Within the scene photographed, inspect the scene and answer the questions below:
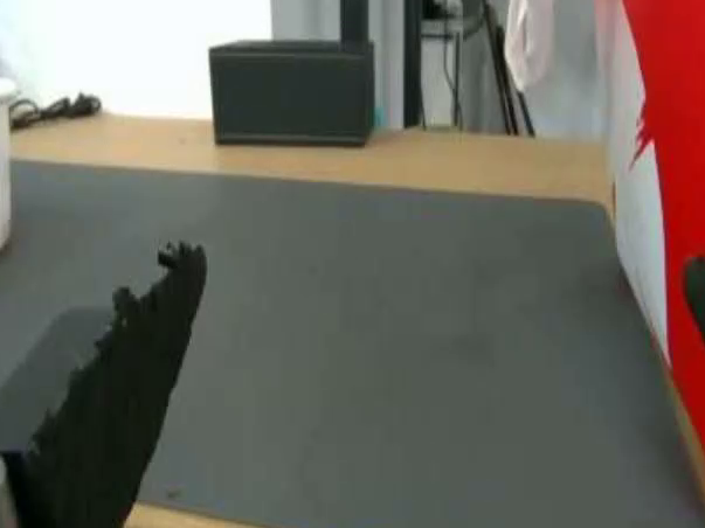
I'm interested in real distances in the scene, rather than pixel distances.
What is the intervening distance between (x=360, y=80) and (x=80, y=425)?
26.46 inches

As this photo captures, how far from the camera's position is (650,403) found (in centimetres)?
28.9

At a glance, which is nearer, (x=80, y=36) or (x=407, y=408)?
(x=407, y=408)

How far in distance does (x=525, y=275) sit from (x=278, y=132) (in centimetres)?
42.5

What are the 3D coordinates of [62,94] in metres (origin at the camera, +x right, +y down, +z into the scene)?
(-0.497, -0.220, 1.019)

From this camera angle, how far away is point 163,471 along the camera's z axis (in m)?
0.277

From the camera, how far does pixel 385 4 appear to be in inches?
54.90

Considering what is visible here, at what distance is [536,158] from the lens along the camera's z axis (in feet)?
2.302

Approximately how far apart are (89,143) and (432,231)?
0.543 meters

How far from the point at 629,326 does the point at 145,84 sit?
84.3 centimetres

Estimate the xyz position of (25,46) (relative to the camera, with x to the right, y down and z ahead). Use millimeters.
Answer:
(-558, -280, 1015)

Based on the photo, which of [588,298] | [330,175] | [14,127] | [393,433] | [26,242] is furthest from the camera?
[14,127]

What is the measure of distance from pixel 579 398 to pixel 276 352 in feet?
0.589

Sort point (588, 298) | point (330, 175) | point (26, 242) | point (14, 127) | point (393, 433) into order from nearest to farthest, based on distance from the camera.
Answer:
point (393, 433) < point (588, 298) < point (26, 242) < point (330, 175) < point (14, 127)

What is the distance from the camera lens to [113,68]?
38.47 inches

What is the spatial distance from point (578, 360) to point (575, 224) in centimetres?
20.4

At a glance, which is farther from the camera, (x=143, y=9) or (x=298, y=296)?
(x=143, y=9)

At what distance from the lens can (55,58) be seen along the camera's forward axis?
1005 mm

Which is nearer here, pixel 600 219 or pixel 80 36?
pixel 600 219

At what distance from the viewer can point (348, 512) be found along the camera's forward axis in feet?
0.819

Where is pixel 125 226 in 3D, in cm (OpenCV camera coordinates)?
(-20.7, -2.6, 54.0)

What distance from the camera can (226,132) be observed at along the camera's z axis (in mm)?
773

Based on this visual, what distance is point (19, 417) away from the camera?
8.2 centimetres
